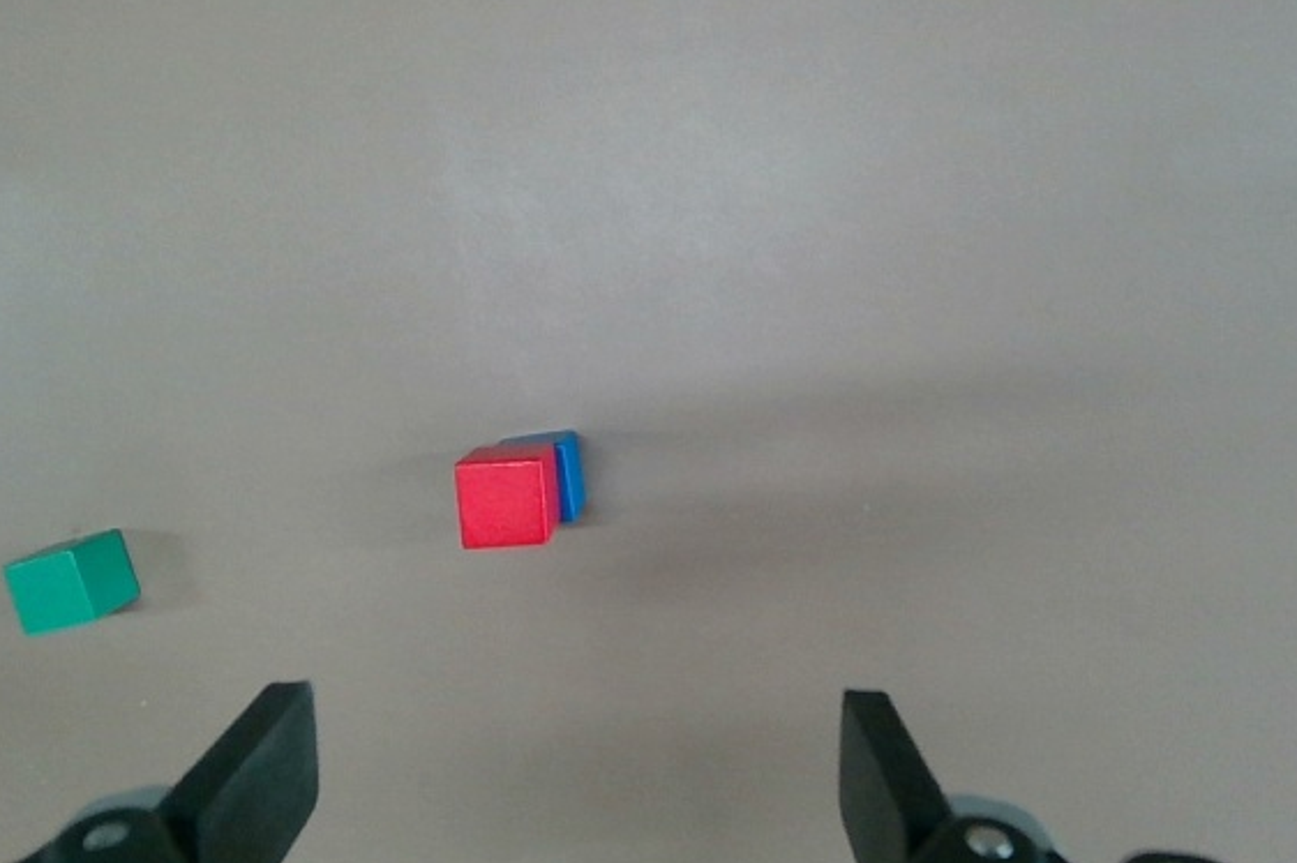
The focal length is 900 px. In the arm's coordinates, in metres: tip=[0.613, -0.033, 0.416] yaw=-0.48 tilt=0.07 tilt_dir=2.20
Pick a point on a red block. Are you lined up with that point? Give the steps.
Red block: pixel (504, 483)
Going straight down, the gripper lands at: (662, 419)
Offset right in the image ≈ -0.085 m
Offset up in the image ≈ -0.024 m
Image right, in the arm's axes = (cos(yaw), sin(yaw)) = (cos(-0.48), sin(-0.48)) = (0.887, -0.462)
Image up, in the arm's axes = (-sin(yaw), cos(yaw)) = (0.462, 0.887)
Move = offset right × image right + offset up × image up = -0.085 × (0.887, -0.462) + (-0.024) × (0.462, 0.887) = (-0.086, 0.018) m
New position = tip + move = (0.613, -0.033) + (-0.086, 0.018) = (0.527, -0.015) m
Length of the move = √((-0.086)² + 0.018²) = 0.088 m
Lined up (within 0.02 m)? 0.088 ≥ 0.02, so no
